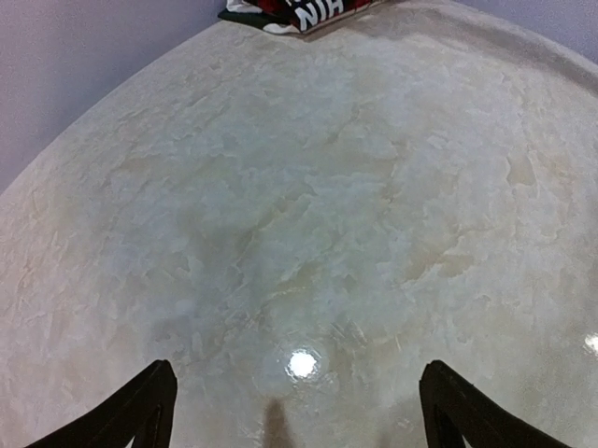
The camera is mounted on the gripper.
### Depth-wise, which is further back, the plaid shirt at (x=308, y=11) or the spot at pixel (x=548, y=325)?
the plaid shirt at (x=308, y=11)

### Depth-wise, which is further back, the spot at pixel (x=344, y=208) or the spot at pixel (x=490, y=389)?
the spot at pixel (x=344, y=208)

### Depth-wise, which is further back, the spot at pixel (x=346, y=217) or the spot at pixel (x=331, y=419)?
the spot at pixel (x=346, y=217)

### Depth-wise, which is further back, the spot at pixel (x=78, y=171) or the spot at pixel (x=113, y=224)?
the spot at pixel (x=78, y=171)

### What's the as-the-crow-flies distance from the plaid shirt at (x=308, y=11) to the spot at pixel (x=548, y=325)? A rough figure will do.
around 16 inches

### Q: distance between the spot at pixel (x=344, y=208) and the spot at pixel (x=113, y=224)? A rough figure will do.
around 8 inches

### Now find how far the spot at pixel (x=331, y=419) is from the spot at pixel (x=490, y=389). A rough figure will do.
around 4 inches

